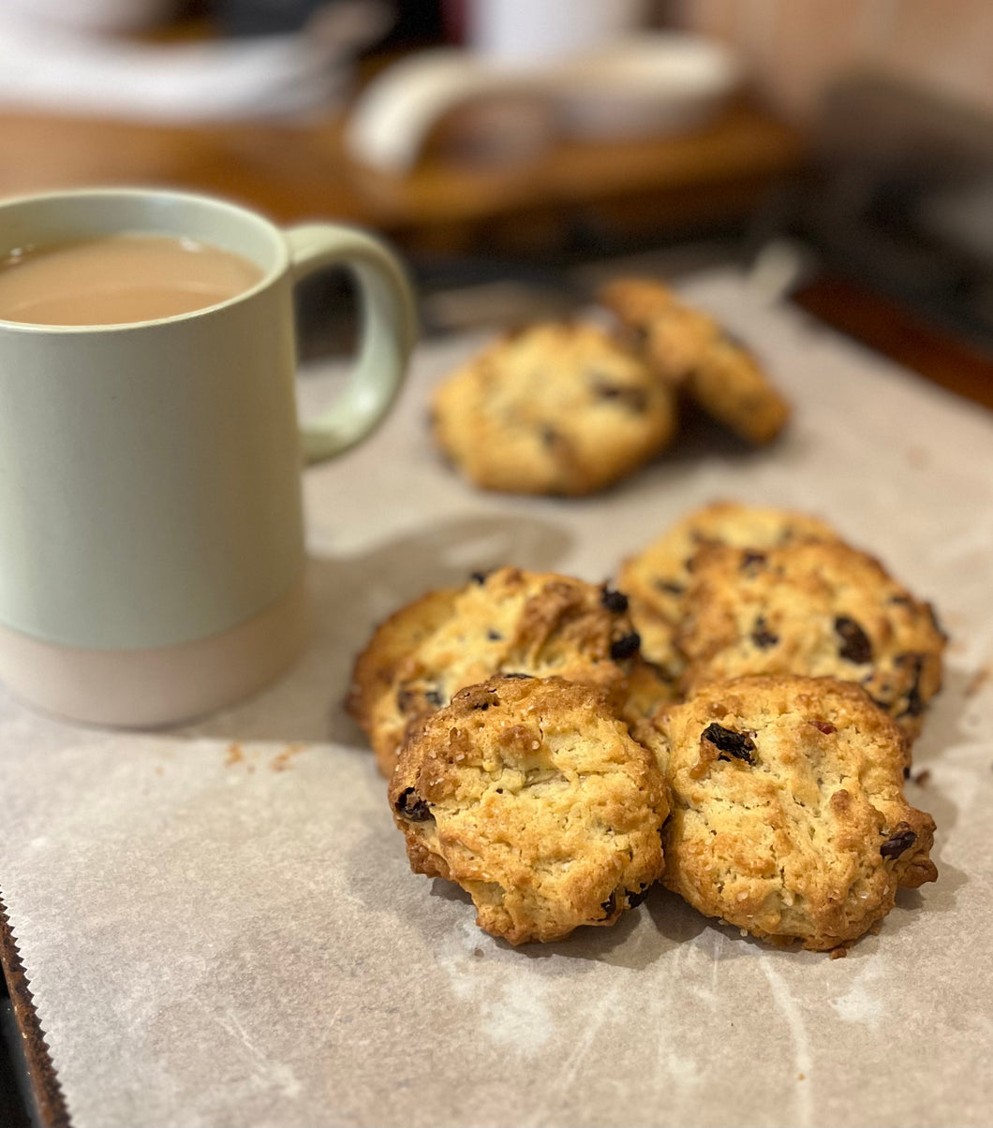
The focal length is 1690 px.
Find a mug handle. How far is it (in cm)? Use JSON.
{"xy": [376, 331], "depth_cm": 48.6}
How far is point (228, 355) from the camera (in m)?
0.41
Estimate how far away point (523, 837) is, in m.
0.39
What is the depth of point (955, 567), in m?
0.51
